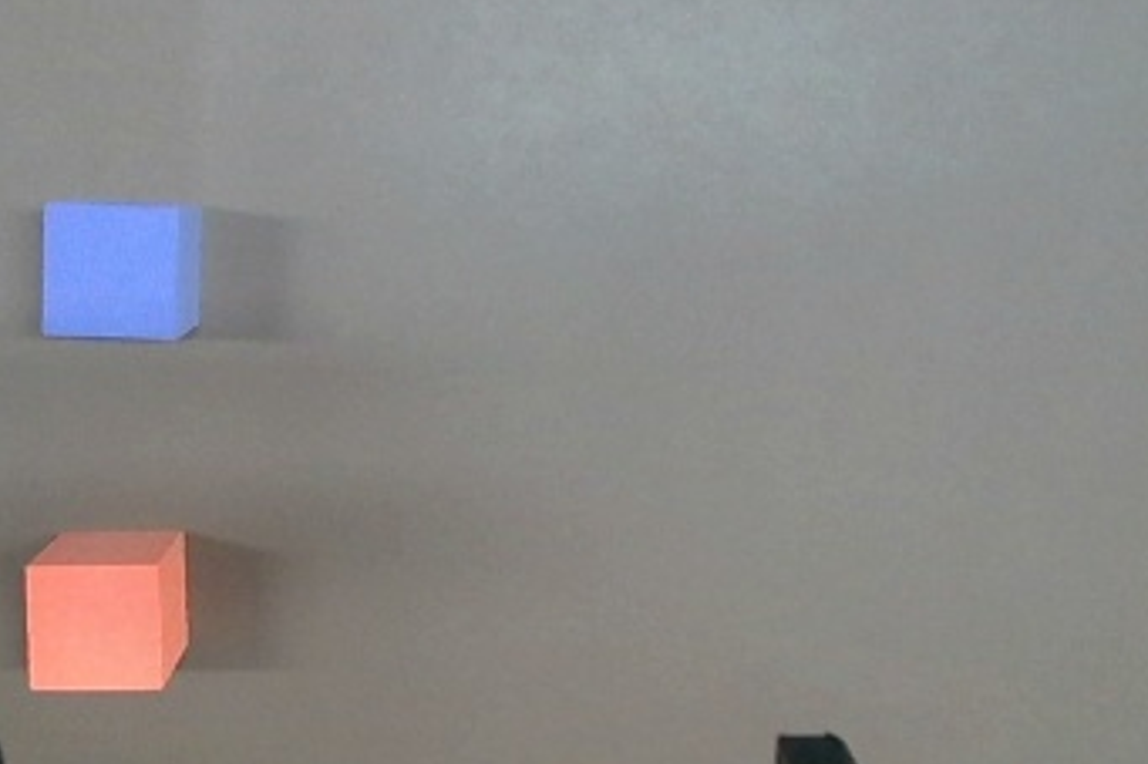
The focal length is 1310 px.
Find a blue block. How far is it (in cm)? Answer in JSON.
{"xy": [122, 264], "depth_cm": 58.1}
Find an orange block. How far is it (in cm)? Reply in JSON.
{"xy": [102, 587], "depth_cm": 60.1}
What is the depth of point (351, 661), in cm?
66.7
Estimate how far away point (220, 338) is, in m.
0.649
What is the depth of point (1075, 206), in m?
0.650
